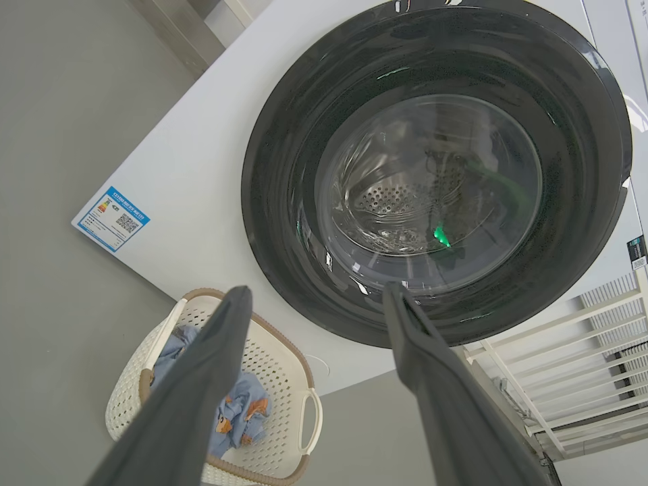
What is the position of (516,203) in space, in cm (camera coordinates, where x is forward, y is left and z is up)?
(44.6, -26.1, 5.3)

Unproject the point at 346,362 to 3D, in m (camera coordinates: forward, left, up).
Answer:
(0.650, -0.044, -0.231)

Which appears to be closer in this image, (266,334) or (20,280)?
(20,280)

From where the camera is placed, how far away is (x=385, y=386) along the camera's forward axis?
3.551ft

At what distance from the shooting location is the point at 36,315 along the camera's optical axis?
41.5cm

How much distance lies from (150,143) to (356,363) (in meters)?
0.513

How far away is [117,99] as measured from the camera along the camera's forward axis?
70.4 centimetres

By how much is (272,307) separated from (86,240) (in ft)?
1.017

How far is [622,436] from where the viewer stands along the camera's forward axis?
7.101 ft

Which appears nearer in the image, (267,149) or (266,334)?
(267,149)

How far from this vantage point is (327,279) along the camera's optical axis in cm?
48.8

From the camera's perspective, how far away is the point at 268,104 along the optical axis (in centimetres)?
35.5

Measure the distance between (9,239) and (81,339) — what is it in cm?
16.3

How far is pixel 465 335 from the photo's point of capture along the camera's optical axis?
20.49 inches

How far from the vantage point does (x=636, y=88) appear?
336mm

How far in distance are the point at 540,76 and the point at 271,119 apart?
28.6cm

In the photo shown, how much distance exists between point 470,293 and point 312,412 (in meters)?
0.317

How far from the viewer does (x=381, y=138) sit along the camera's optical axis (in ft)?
1.387

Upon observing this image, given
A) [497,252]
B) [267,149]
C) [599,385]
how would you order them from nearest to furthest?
[267,149], [497,252], [599,385]

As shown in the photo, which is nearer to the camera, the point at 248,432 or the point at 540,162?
the point at 540,162

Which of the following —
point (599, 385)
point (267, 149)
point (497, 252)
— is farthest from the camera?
point (599, 385)

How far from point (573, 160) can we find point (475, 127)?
11.7 cm

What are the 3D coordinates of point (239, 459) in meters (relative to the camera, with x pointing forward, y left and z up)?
(0.524, 0.133, -0.340)
